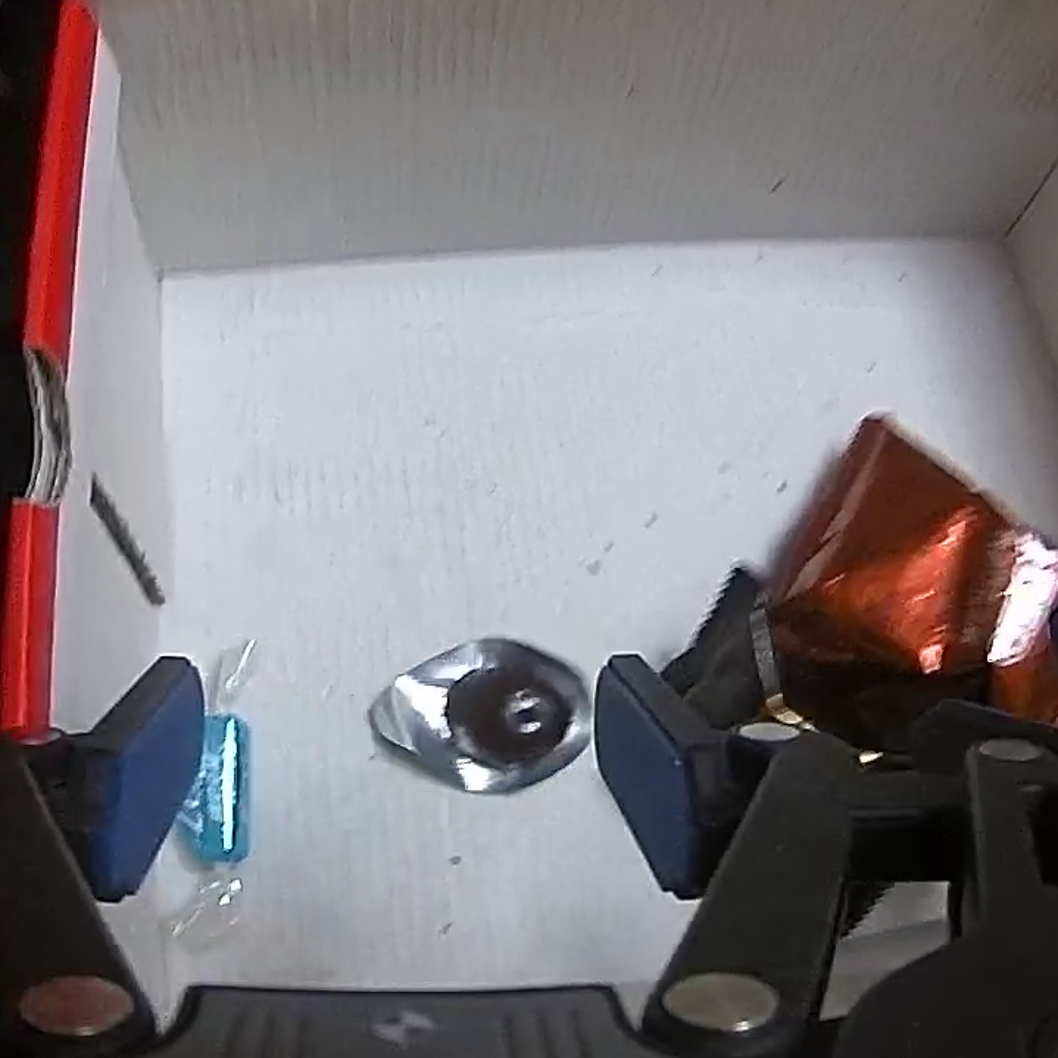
**Locate a foil chocolate and estimate the distance from the camera (m). If something is missing from the image, reply 'None'.**
(487, 730), 0.247 m

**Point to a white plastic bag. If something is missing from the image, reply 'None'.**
None

**Give a pixel on the box, and its distance along the optical axis in m. If something is missing from the image, reply 'None'.**
(561, 131), 0.276 m

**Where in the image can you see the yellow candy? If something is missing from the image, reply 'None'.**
None

